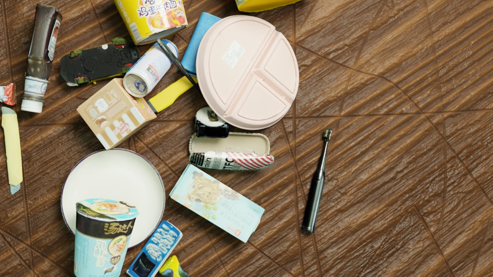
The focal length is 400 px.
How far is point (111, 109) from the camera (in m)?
0.708
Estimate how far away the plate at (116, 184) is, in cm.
76.3
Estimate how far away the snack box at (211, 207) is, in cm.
77.7
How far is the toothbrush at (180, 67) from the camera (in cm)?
76.7
